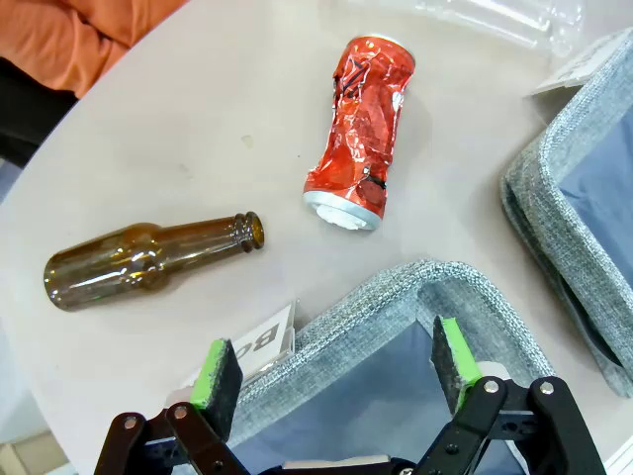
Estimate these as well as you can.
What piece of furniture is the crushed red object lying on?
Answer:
Table
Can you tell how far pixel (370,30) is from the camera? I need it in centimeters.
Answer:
Approx. 26.6 centimeters
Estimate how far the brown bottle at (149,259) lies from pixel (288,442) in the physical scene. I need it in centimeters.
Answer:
Approx. 16.8 centimeters
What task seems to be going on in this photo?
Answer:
Sorting bottles and cans into baskets
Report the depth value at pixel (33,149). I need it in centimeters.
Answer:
Approx. 56.7 centimeters
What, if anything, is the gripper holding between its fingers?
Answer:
The gripper is not holding anything.
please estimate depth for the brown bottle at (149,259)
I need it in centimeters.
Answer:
Approx. 22.9 centimeters
